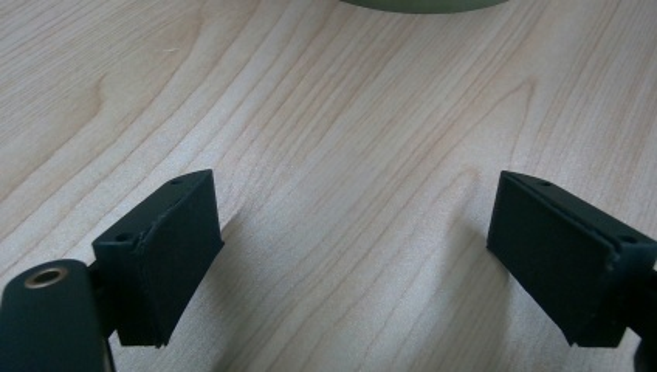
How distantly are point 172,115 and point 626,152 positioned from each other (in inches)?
6.28

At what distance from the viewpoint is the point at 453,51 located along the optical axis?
0.443 feet

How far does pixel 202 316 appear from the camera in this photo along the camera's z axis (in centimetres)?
9.2

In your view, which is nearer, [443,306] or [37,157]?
[443,306]

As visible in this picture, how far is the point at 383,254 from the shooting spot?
9.9 cm

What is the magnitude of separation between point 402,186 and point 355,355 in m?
0.052

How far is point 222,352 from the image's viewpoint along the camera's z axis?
88 mm

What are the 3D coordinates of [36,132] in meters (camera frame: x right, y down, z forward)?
(-0.103, -0.019, 0.118)

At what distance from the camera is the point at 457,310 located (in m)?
0.092

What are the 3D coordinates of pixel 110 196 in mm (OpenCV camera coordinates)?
(-70, 3, 107)

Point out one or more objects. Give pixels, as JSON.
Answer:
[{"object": "bin", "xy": [422, 5]}]

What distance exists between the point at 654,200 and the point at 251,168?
13.1 cm

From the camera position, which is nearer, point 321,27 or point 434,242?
point 434,242

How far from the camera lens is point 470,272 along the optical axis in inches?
3.82

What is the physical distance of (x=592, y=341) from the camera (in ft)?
0.207

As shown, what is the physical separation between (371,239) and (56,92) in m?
0.128

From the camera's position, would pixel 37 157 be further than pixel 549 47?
No

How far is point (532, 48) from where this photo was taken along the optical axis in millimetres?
136
